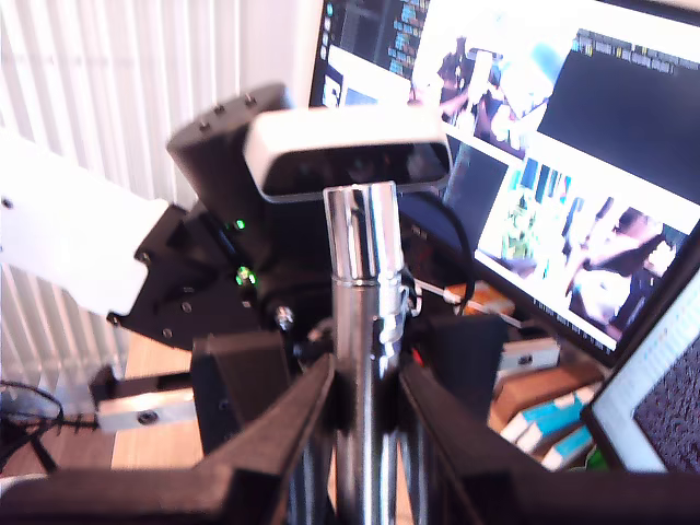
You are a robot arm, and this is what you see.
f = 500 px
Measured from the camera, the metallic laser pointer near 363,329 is 11.3 cm away.
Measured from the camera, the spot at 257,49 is 92.2 cm away.
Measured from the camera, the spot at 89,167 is 97.8 cm away.
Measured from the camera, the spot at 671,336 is 44.6 cm away.
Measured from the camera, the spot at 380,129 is 12.0 cm away.
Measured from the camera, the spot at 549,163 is 58.8 cm away.
